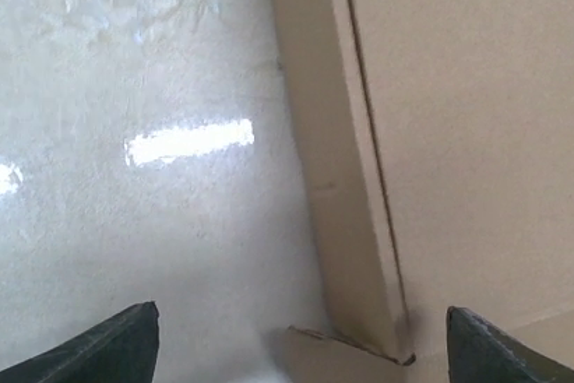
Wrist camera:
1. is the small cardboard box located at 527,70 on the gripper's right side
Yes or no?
Yes
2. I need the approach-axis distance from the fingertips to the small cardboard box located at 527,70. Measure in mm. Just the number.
70
